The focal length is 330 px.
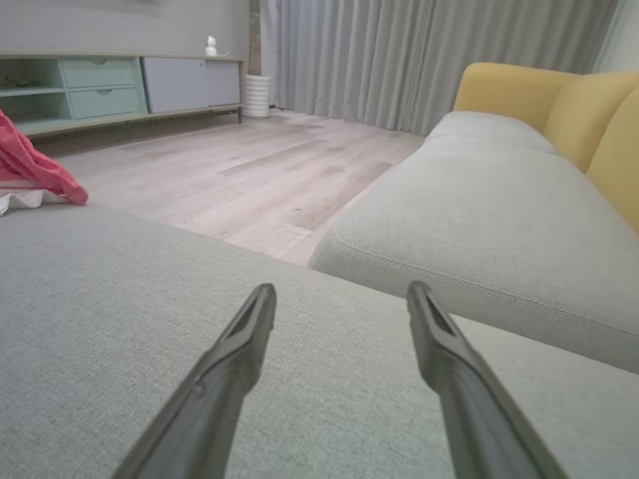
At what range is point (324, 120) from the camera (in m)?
3.577

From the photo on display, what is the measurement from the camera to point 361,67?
344.6cm

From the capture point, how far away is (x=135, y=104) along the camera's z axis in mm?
2084

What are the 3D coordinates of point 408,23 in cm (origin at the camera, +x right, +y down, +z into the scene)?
(82.0, -198.8, 310.2)

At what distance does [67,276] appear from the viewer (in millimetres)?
295

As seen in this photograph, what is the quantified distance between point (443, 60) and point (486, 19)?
44.3 cm

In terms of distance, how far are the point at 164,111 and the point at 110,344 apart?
2.401m

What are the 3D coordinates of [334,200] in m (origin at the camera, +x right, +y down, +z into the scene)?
(0.071, -0.180, 1.553)

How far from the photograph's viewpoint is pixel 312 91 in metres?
3.765

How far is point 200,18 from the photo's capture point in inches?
108.71

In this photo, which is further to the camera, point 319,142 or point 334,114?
point 334,114

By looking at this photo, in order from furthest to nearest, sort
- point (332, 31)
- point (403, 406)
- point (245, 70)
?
point (332, 31) → point (245, 70) → point (403, 406)

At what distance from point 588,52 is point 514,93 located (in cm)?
111.3

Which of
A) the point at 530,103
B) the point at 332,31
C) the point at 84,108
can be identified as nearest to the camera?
the point at 84,108

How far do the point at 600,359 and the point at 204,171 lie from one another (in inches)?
69.29

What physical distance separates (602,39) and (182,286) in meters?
3.703

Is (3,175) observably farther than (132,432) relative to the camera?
Yes

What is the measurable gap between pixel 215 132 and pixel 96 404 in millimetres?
2691

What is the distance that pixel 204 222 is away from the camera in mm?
1255

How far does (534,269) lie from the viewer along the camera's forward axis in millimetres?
423

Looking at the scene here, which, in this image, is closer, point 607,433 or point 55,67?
point 607,433

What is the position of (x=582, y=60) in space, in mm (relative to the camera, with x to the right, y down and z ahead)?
(2188, -1504, 2663)

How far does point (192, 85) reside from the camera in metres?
2.410
